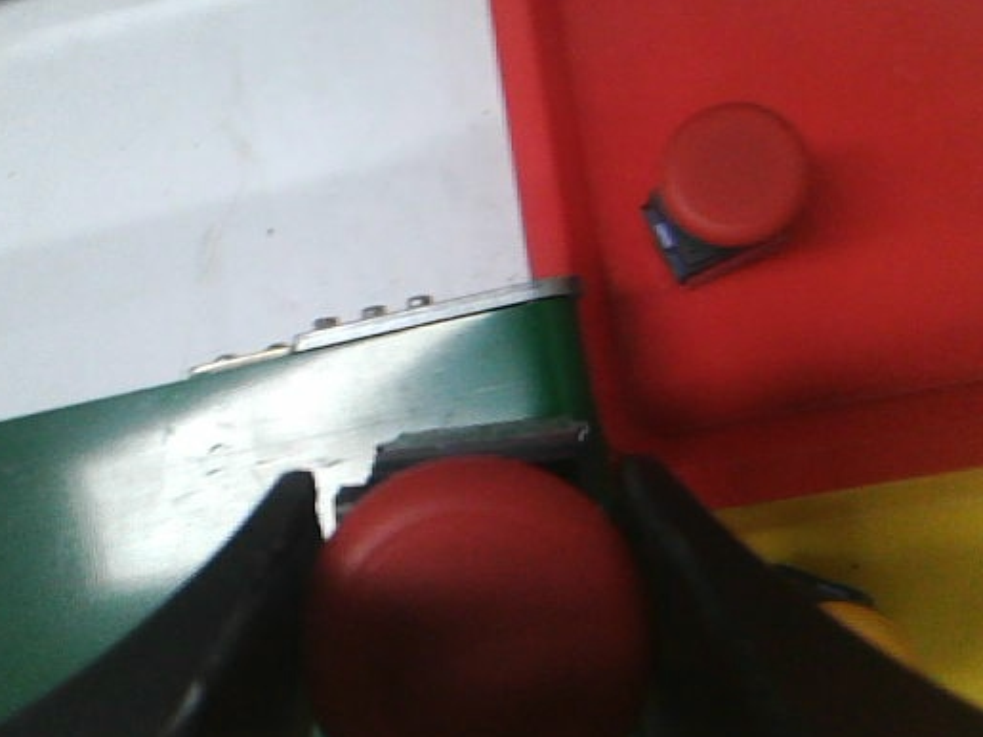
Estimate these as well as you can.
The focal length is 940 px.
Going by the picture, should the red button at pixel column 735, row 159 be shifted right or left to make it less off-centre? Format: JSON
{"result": "left"}
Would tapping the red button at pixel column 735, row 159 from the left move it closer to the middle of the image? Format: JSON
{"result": "no"}
